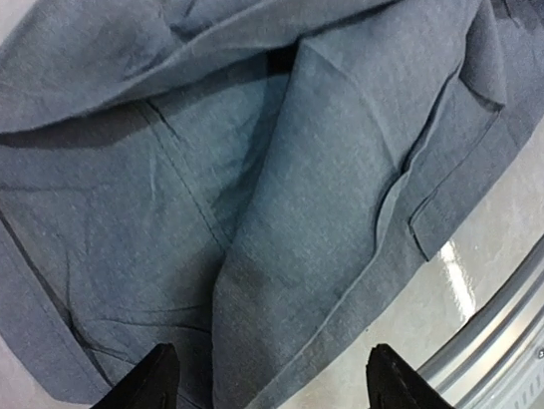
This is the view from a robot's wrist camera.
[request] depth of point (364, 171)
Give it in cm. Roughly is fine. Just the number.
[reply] 14
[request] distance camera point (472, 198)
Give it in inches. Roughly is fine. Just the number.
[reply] 8
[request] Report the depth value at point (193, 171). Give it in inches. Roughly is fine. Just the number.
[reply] 6
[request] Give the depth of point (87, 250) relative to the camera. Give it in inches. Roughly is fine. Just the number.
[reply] 5
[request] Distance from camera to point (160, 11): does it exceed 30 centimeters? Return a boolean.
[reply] false
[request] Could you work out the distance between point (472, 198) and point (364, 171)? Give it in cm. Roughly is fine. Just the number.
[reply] 11
